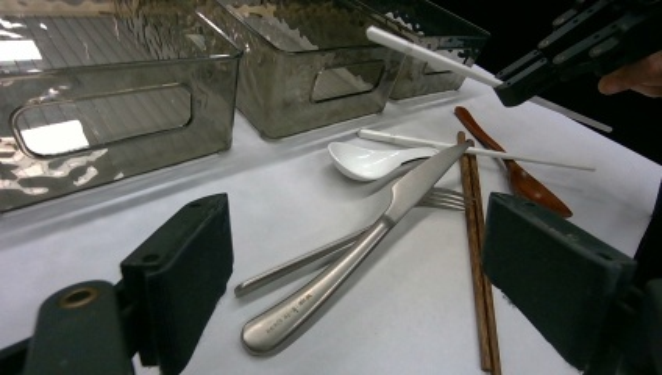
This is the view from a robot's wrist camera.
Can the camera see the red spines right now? no
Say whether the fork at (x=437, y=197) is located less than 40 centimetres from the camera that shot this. yes
